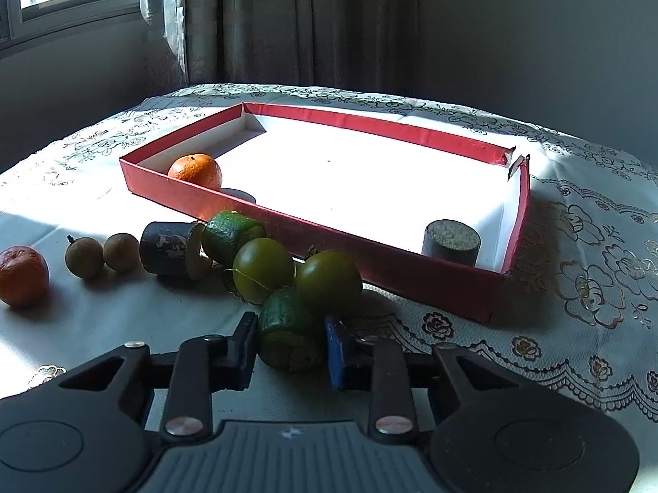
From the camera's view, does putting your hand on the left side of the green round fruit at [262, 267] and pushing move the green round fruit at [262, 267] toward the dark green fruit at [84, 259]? no
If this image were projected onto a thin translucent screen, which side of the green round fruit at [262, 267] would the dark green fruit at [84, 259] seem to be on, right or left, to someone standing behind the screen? right
